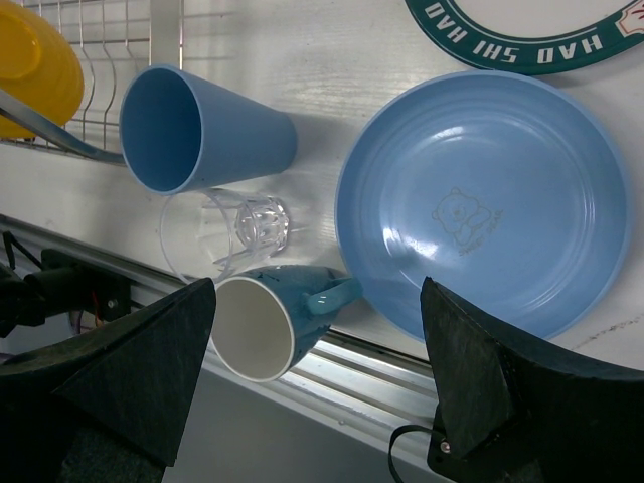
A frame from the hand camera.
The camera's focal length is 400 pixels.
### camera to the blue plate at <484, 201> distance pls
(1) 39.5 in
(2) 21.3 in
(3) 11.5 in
(3)

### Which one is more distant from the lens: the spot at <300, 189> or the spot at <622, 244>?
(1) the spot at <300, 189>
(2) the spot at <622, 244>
(1)

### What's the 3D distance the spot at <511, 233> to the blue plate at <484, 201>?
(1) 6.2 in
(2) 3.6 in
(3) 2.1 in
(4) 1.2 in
(4)

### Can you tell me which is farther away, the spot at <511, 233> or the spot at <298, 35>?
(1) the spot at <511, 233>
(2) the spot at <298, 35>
(2)

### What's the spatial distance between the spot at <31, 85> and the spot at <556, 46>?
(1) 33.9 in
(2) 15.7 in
(2)

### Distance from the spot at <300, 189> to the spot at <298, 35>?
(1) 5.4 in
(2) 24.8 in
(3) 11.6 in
(1)

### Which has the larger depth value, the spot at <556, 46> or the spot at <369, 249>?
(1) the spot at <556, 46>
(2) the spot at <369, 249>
(2)

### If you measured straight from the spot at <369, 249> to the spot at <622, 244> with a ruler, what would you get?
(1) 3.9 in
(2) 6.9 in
(2)

